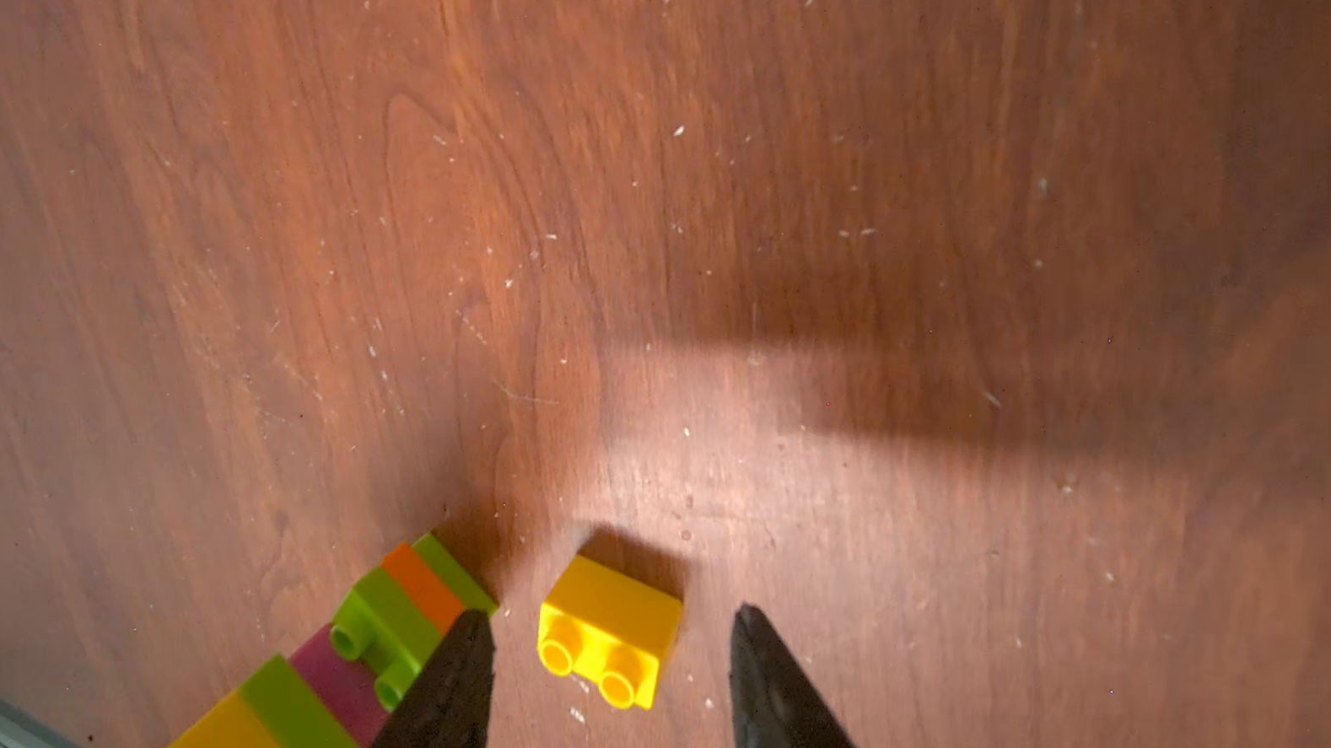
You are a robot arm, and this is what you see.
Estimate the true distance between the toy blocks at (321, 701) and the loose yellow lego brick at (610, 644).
0.070 meters
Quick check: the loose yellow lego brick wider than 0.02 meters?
yes
